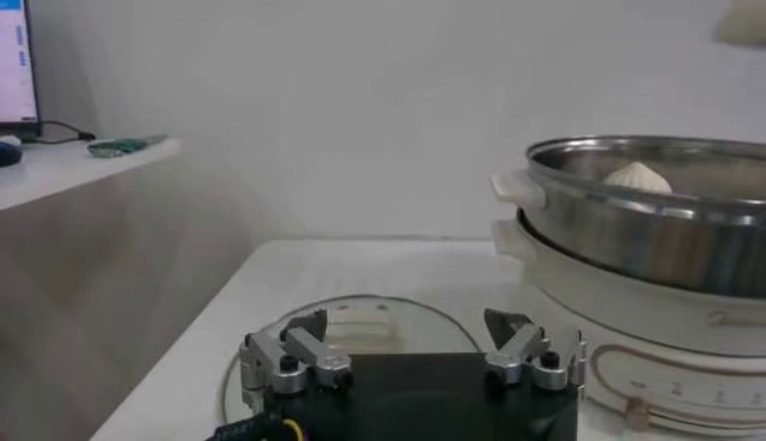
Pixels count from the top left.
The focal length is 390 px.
I'm about to grab the white handle at (x=517, y=191). How wide is it? I need it in mm.
Answer: roughly 42 mm
Along the viewing direction, how far away is the white handle at (x=517, y=191)? I need it in mm.
Answer: I'd estimate 389 mm.
